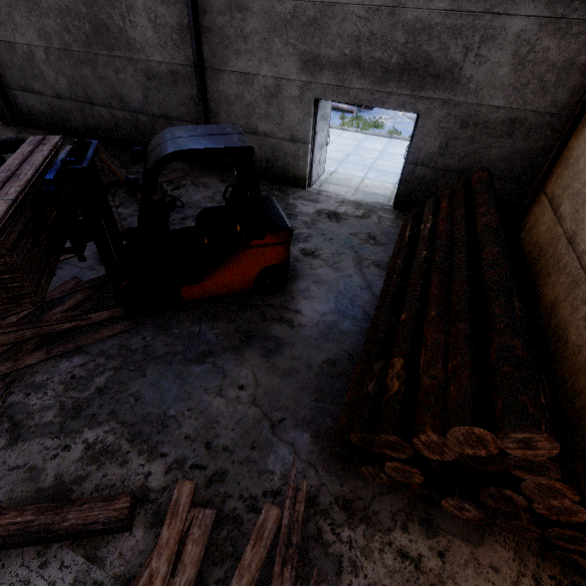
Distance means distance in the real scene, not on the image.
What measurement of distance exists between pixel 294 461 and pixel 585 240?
4.98 metres

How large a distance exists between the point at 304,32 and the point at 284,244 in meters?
5.04

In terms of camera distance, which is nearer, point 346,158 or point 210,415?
point 210,415

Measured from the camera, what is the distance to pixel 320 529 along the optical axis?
2.99 meters

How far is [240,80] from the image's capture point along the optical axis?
7.60m

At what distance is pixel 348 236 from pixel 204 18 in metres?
5.90

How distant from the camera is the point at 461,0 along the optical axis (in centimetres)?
538

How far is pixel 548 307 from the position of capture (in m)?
4.93

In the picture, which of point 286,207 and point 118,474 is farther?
point 286,207

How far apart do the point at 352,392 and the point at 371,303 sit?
2003mm

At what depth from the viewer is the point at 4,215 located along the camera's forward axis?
9.73 ft

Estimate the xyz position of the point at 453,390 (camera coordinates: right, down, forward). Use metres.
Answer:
(1.29, 0.78, 2.55)

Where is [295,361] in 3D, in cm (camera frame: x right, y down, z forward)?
(4, 93, 439)

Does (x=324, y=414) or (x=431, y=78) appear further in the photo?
(x=431, y=78)

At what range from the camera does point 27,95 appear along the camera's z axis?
34.4ft

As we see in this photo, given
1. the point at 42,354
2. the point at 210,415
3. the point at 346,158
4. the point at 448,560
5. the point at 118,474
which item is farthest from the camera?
the point at 346,158

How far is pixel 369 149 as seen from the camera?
12.0 metres

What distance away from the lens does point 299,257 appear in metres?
6.25

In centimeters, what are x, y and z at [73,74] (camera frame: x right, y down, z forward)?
(-643, -642, 933)

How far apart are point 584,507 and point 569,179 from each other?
17.8 ft

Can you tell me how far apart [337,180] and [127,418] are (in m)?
8.23

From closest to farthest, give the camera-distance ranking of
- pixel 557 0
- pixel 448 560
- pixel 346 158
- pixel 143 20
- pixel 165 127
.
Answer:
pixel 448 560
pixel 557 0
pixel 143 20
pixel 165 127
pixel 346 158

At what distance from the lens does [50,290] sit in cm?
513
